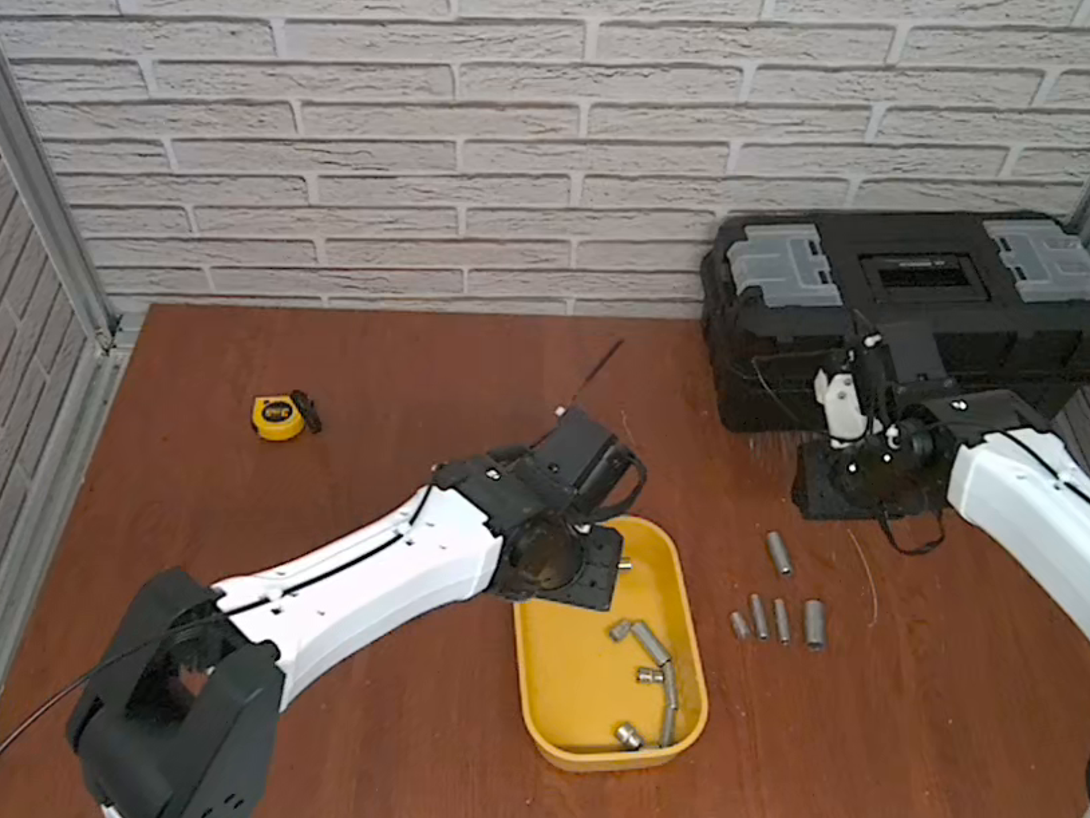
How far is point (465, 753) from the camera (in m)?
0.890
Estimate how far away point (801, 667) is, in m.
0.949
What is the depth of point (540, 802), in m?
0.865
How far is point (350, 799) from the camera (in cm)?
86.3
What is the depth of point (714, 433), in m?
1.136
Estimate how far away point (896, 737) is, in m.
0.912
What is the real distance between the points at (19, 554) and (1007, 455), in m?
0.982
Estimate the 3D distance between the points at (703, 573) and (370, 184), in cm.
57.4
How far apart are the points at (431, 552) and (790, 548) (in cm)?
56.6
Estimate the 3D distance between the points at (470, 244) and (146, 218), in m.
0.386
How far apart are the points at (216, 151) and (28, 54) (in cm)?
20.0
